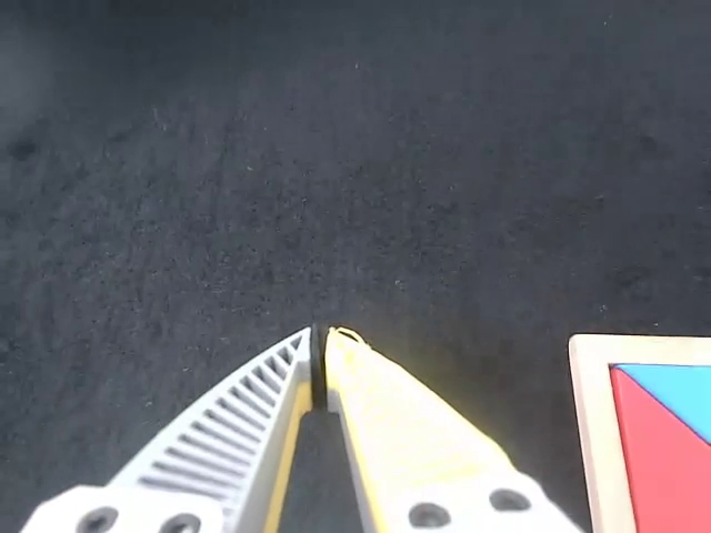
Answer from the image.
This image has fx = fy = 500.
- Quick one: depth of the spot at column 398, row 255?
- 20.2 cm
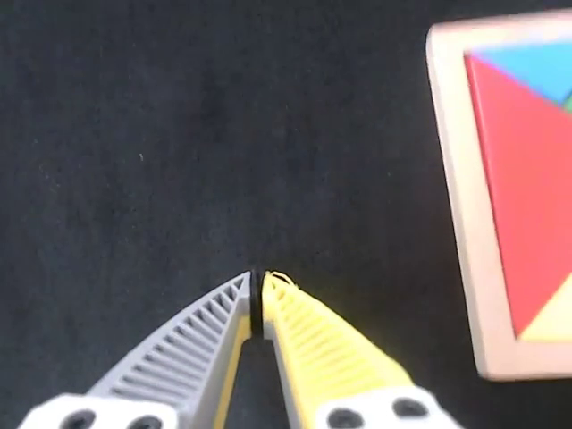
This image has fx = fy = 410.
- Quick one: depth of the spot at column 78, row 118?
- 15.4 cm
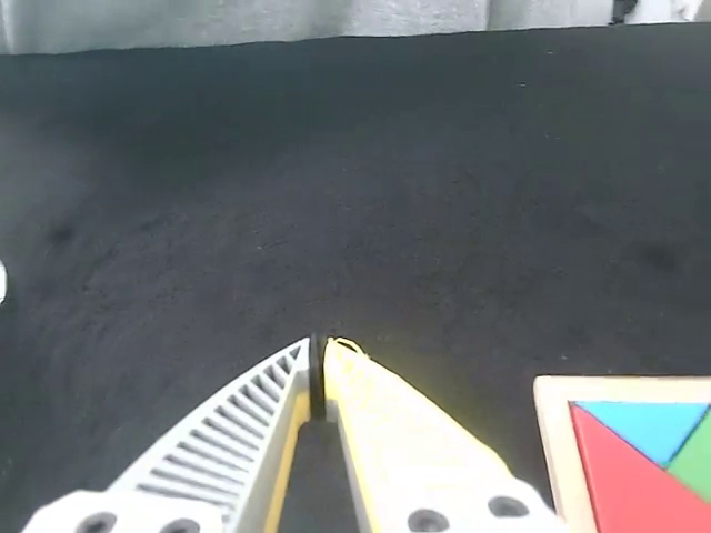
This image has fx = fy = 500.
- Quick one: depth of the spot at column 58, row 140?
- 34.3 cm
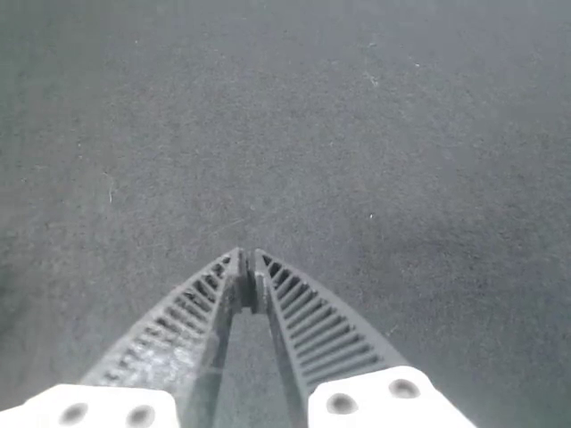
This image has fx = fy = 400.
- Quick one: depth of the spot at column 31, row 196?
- 22.9 cm
